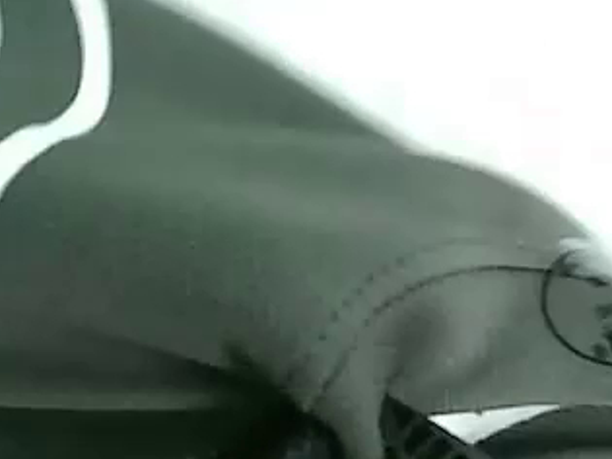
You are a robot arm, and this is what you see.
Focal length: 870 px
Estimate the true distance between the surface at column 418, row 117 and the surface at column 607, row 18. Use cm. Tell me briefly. Roughly 3.9 cm.
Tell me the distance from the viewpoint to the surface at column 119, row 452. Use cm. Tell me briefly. Close to 13.9 cm.
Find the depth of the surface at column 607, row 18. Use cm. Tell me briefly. Looks like 15.7 cm.
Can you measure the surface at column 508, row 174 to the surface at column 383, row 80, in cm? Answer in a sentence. The distance is about 2.7 cm.
